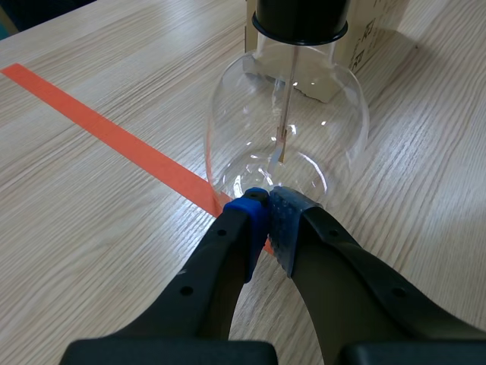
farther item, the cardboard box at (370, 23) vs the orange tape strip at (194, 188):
The cardboard box
